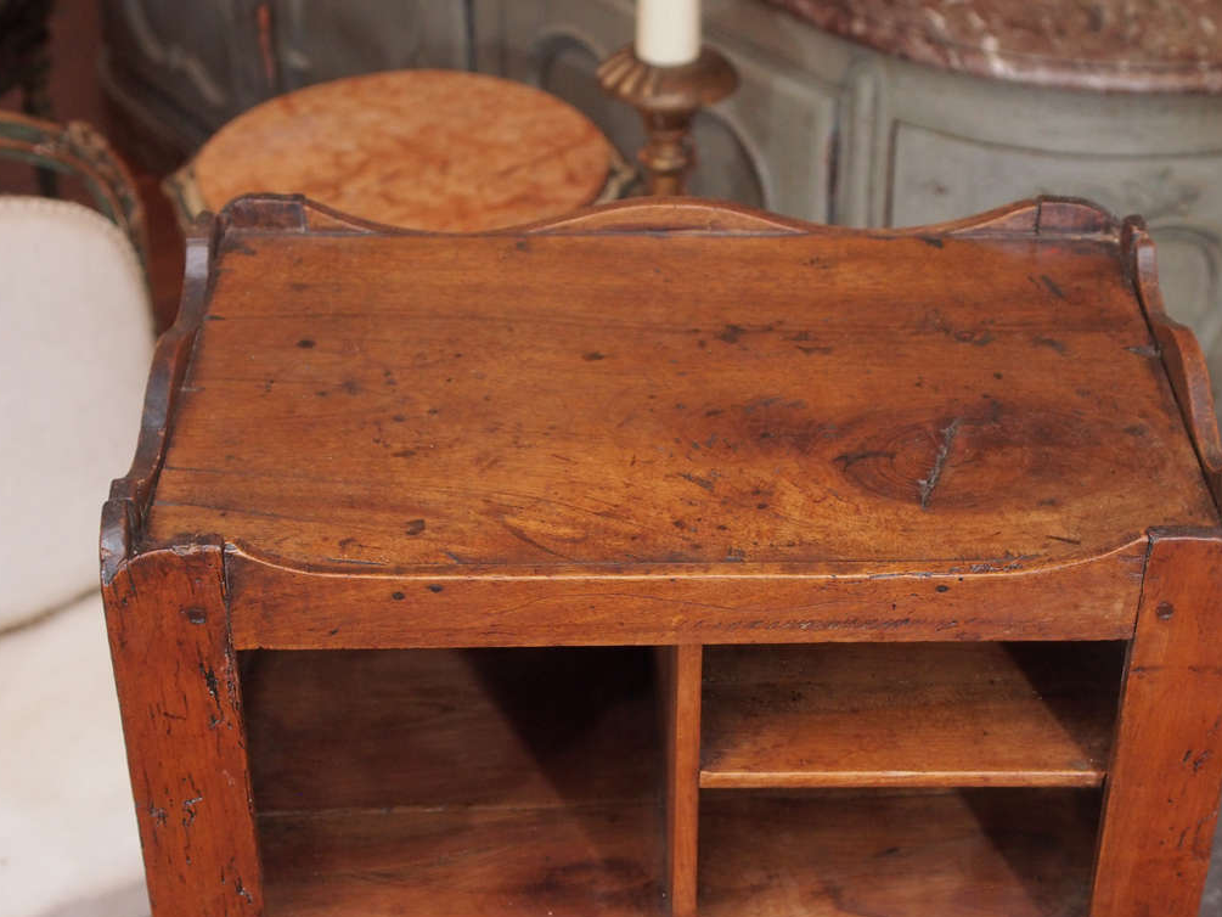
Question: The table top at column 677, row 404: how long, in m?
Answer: Approximately 0.43 meters

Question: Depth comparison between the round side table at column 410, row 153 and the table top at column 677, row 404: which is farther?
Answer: The round side table

